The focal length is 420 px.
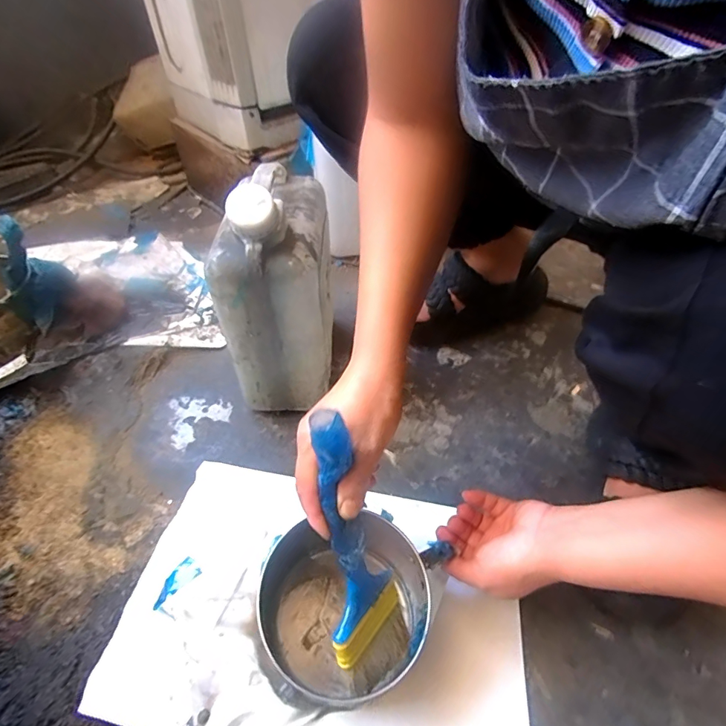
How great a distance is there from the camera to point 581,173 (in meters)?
0.21

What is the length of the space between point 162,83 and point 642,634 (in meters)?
1.16

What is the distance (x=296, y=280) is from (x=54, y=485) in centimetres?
36.6

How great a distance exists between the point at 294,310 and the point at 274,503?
0.720ft

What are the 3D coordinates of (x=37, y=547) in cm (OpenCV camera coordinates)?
(-33.4, 18.9, 42.7)

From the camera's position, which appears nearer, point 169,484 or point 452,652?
point 452,652

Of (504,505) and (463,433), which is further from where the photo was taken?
(463,433)

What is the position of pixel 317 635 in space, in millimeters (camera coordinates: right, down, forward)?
(-42, 253, 392)

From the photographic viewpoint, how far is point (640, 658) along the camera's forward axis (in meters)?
0.40

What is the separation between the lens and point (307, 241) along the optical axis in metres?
0.42

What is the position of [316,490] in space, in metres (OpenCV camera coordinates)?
(-0.034, 0.091, 0.301)

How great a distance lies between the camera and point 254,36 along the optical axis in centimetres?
63.8

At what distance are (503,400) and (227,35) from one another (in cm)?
67.0

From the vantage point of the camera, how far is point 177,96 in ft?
2.71

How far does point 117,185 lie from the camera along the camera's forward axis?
911mm

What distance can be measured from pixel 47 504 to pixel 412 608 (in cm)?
40.3

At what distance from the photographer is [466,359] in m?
0.64

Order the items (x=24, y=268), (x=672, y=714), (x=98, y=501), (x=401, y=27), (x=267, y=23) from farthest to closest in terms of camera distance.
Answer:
(x=267, y=23) > (x=24, y=268) > (x=98, y=501) > (x=672, y=714) > (x=401, y=27)

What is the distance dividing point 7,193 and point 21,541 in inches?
28.91

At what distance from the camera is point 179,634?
1.227ft

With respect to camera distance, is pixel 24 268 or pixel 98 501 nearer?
pixel 98 501

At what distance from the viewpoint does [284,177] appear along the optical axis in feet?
1.60

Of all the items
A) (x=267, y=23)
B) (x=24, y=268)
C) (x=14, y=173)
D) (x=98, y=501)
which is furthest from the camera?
(x=14, y=173)
